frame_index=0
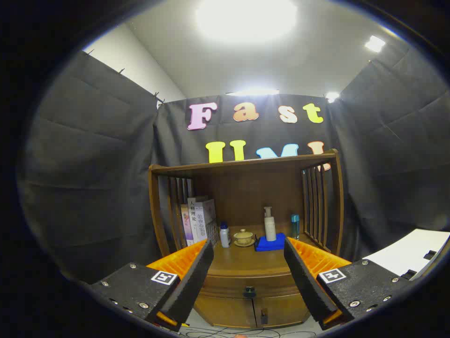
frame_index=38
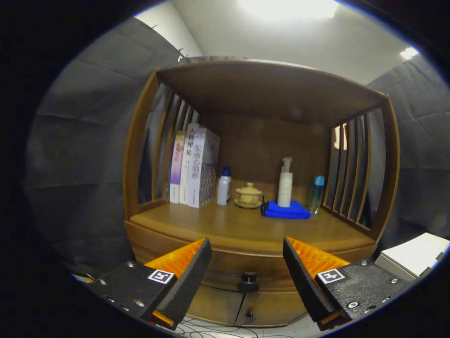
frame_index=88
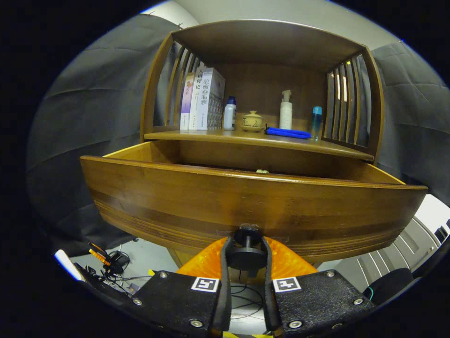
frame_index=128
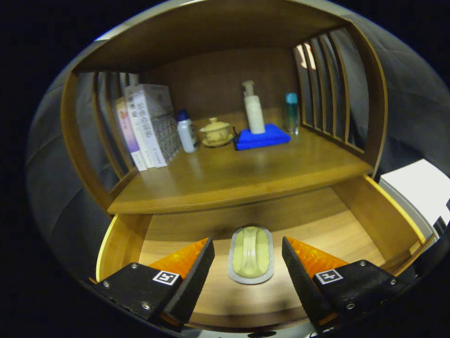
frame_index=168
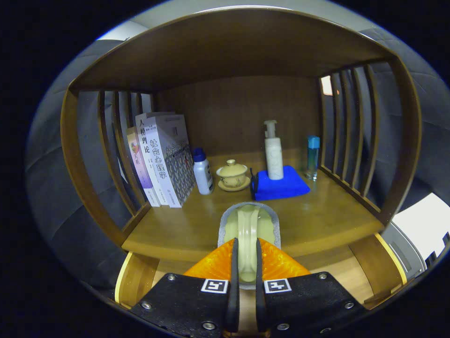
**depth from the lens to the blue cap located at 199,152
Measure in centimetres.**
around 36.6cm

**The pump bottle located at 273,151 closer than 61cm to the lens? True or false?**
true

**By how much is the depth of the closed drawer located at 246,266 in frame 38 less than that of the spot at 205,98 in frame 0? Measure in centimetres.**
116.7cm

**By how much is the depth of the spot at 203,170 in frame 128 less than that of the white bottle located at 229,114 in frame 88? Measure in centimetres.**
16.5cm

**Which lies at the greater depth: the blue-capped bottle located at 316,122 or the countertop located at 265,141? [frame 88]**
the blue-capped bottle

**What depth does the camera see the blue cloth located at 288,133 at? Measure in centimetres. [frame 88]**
around 41.8cm

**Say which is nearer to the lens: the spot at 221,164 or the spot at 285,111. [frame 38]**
the spot at 285,111

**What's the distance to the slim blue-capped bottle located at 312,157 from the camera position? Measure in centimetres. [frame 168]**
around 37.2cm

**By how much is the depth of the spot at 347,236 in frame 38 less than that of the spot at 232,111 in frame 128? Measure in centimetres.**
24.0cm

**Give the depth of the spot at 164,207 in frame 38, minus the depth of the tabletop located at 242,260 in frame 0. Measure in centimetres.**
-6.5cm

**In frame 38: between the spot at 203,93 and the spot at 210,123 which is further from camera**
the spot at 210,123

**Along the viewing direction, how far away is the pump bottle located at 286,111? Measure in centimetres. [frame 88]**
around 46.9cm

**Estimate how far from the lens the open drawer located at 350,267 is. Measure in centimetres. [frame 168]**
around 17.2cm

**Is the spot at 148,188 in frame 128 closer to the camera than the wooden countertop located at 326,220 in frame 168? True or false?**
false

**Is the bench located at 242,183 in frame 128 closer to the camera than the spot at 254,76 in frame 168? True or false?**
true

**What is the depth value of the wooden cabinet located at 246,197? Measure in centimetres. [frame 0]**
around 70.3cm

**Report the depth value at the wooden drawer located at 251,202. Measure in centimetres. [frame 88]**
around 12.4cm

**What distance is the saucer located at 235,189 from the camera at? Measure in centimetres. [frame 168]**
around 38.5cm

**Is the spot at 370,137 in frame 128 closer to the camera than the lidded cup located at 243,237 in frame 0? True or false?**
true

